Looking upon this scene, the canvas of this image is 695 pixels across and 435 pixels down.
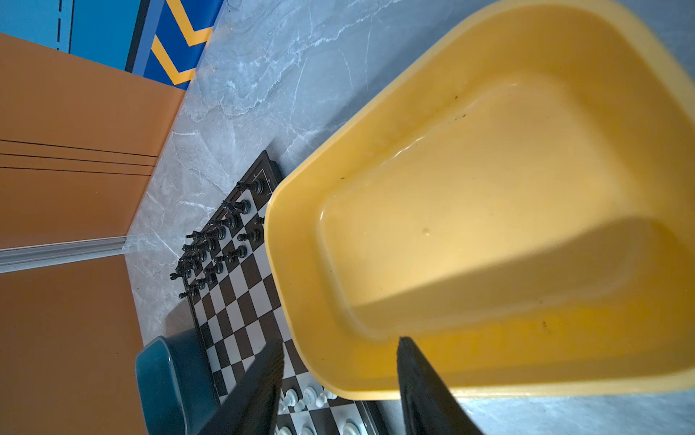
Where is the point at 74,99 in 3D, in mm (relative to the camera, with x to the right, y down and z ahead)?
(-457, -180, 419)

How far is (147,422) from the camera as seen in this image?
49.0cm

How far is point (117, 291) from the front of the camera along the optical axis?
73.7cm

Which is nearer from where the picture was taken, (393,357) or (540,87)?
(540,87)

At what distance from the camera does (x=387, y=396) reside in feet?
0.507

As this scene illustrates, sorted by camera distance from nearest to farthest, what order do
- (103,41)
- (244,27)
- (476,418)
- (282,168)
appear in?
(476,418)
(282,168)
(244,27)
(103,41)

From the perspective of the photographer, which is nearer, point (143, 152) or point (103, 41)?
point (103, 41)

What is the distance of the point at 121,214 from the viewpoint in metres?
0.719

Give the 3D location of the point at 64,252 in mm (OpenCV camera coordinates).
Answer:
(-790, 110, 700)

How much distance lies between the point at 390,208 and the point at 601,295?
0.137 metres

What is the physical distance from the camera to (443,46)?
0.126 metres

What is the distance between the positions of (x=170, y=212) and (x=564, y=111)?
2.065 ft

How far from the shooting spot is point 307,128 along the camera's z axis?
27.5 centimetres

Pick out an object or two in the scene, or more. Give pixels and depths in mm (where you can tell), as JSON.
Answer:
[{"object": "dark teal tray", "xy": [169, 376]}, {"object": "yellow tray", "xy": [297, 180], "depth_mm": 202}]

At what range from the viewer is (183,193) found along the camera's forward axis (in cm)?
48.2

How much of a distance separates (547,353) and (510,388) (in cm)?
2.7

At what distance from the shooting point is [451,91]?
0.533ft

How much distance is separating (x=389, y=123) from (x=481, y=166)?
71 mm
